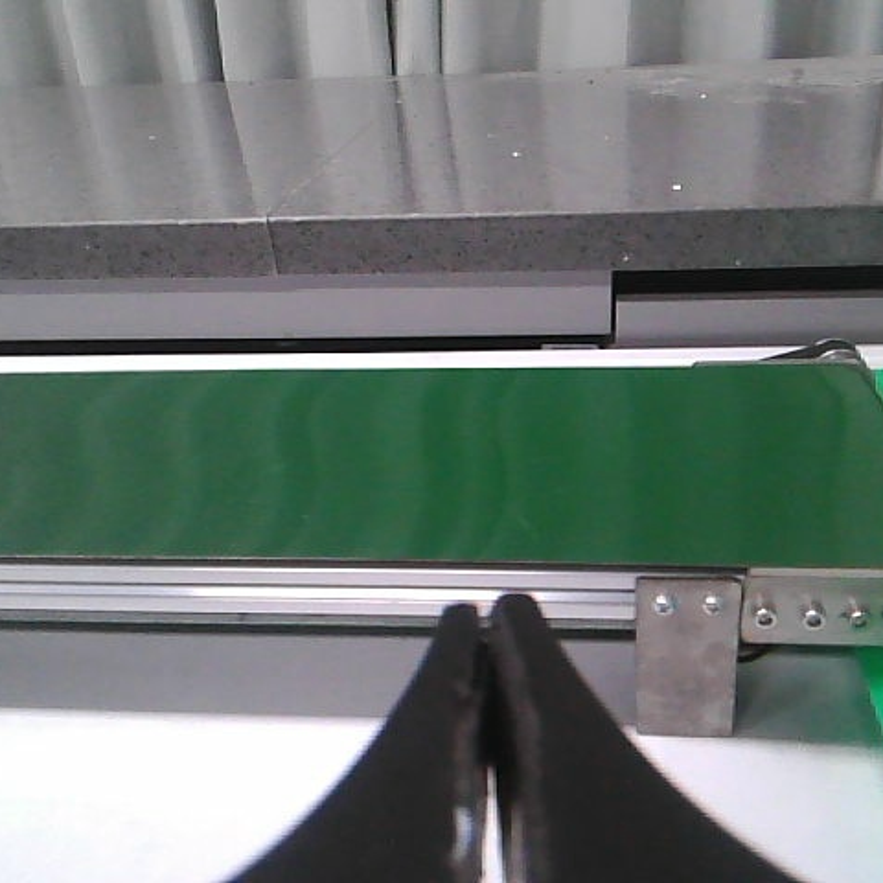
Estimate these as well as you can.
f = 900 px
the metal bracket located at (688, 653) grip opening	0.03 metres
